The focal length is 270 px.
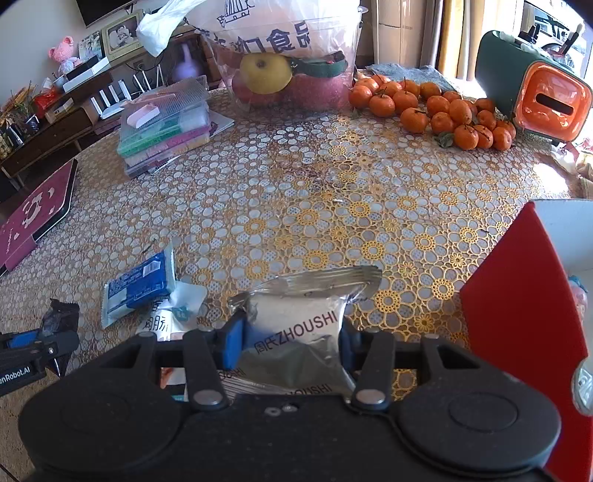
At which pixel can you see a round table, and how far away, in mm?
(371, 208), 249 mm

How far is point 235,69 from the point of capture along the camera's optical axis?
11.62 inches

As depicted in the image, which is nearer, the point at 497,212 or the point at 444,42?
the point at 497,212

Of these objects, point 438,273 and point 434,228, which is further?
point 434,228

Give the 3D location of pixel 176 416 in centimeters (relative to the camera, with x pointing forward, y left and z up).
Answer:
(4.8, 2.4, -3.5)

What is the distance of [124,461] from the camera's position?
1.30 inches

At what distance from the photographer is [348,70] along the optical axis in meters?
0.307

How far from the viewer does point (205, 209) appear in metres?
0.275

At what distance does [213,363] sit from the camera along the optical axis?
2.78 inches

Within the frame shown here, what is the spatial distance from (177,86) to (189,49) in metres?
1.160

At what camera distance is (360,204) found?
25.2cm

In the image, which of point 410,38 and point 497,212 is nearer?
point 497,212

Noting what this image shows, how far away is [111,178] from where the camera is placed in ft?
1.136

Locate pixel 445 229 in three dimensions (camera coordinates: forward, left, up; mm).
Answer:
(226, -143, 23)

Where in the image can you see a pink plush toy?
[64,52]

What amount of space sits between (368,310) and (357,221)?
0.084 m

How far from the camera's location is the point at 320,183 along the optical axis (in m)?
0.273

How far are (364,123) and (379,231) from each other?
17.8 centimetres

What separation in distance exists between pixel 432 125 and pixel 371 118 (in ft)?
0.276
